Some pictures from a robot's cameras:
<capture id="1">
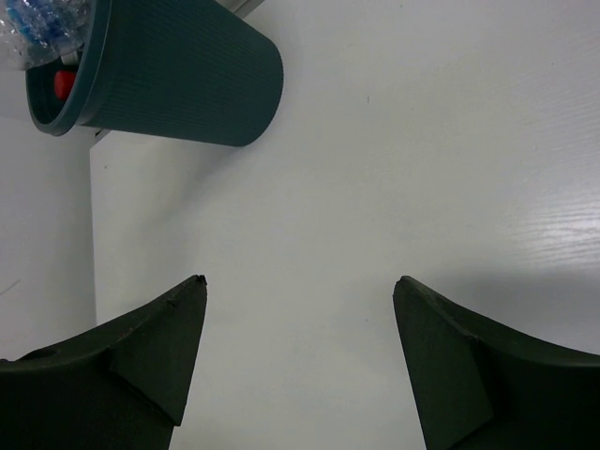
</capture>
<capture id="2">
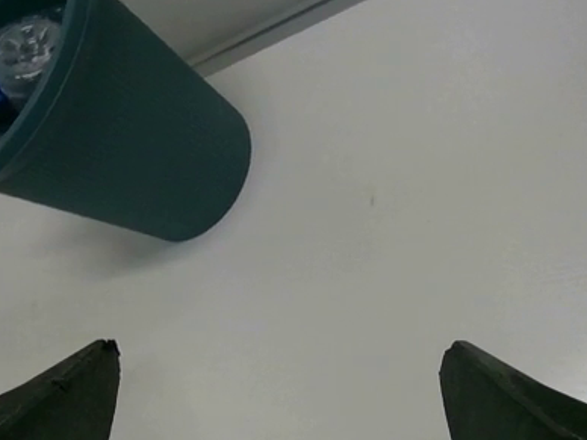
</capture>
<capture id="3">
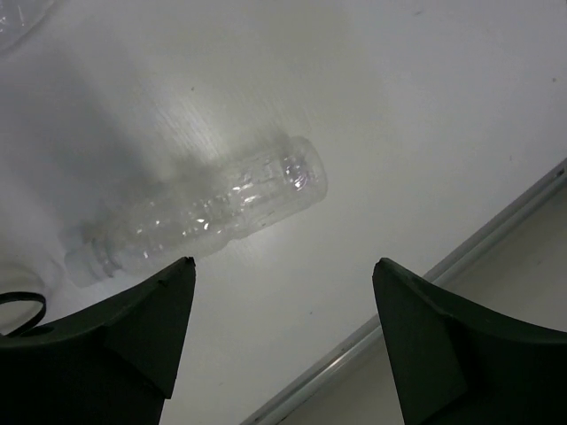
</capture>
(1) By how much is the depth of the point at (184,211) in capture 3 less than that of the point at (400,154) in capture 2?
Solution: 215 millimeters
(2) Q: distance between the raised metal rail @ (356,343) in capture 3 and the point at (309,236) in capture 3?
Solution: about 155 millimeters
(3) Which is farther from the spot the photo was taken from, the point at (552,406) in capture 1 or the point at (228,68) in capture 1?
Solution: the point at (228,68) in capture 1
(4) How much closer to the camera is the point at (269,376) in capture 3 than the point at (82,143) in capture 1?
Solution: 676 millimeters
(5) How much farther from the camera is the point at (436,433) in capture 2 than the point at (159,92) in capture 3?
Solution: 146 millimeters
